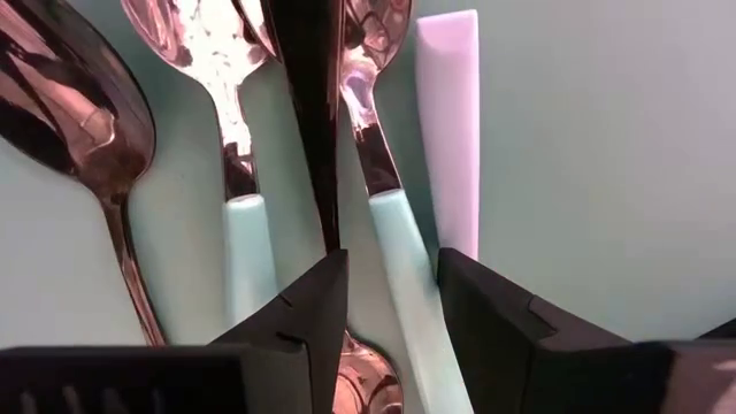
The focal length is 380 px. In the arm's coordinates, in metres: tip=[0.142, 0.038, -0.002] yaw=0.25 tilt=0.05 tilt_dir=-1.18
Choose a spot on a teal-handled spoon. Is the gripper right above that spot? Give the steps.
Teal-handled spoon: at (396, 265)
Going straight down, the gripper lands at: (402, 270)
Offset right in the image ≈ -0.002 m
Offset up in the image ≈ 0.003 m
Image right, in the arm's axes = (cos(yaw), sin(yaw)) = (cos(0.25), sin(0.25)) = (0.969, 0.247)
Image up, in the arm's axes = (-sin(yaw), cos(yaw)) = (-0.247, 0.969)
Move = offset right × image right + offset up × image up = -0.002 × (0.969, 0.247) + 0.003 × (-0.247, 0.969) = (-0.003, 0.002) m
Target = tip + move = (0.142, 0.038) + (-0.003, 0.002) = (0.139, 0.040) m
Distance to move = √((-0.003)² + 0.002²) = 0.004 m
Lined up (within 0.02 m)? 0.004 < 0.02, so yes
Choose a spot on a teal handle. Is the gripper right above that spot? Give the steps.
Teal handle: at (401, 292)
Going straight down, the gripper lands at: (402, 270)
Offset right in the image ≈ -0.001 m
Offset up in the image ≈ -0.007 m
Image right, in the arm's axes = (cos(yaw), sin(yaw)) = (cos(0.25), sin(0.25)) = (0.969, 0.247)
Image up, in the arm's axes = (-sin(yaw), cos(yaw)) = (-0.247, 0.969)
Move = offset right × image right + offset up × image up = -0.001 × (0.969, 0.247) + (-0.007) × (-0.247, 0.969) = (0.001, -0.007) m
Target = tip + move = (0.142, 0.038) + (0.001, -0.007) = (0.143, 0.031) m
Distance to move = √(0.001² + (-0.007)²) = 0.007 m
Lined up (within 0.02 m)? 0.007 < 0.02, so yes
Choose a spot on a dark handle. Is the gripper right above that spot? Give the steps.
Dark handle: at (311, 104)
Going straight down, the gripper lands at: (402, 270)
Offset right in the image ≈ -0.025 m
Offset up in the image ≈ 0.047 m
Image right, in the arm's axes = (cos(yaw), sin(yaw)) = (cos(0.25), sin(0.25)) = (0.969, 0.247)
Image up, in the arm's axes = (-sin(yaw), cos(yaw)) = (-0.247, 0.969)
Move = offset right × image right + offset up × image up = -0.025 × (0.969, 0.247) + 0.047 × (-0.247, 0.969) = (-0.036, 0.039) m
Target = tip + move = (0.142, 0.038) + (-0.036, 0.039) = (0.106, 0.077) m
Distance to move = √((-0.036)² + 0.039²) = 0.053 m
Lined up (within 0.02 m)? 0.053 ≥ 0.02, so no
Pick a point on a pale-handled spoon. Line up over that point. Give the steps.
Pale-handled spoon: at (245, 253)
Going straight down, the gripper lands at: (402, 270)
Offset right in the image ≈ -0.045 m
Offset up in the image ≈ 0.006 m
Image right, in the arm's axes = (cos(yaw), sin(yaw)) = (cos(0.25), sin(0.25)) = (0.969, 0.247)
Image up, in the arm's axes = (-sin(yaw), cos(yaw)) = (-0.247, 0.969)
Move = offset right × image right + offset up × image up = -0.045 × (0.969, 0.247) + 0.006 × (-0.247, 0.969) = (-0.045, -0.005) m
Target = tip + move = (0.142, 0.038) + (-0.045, -0.005) = (0.097, 0.033) m
Distance to move = √((-0.045)² + (-0.005)²) = 0.045 m
Lined up before the move (within 0.02 m)? 0.045 ≥ 0.02, so no
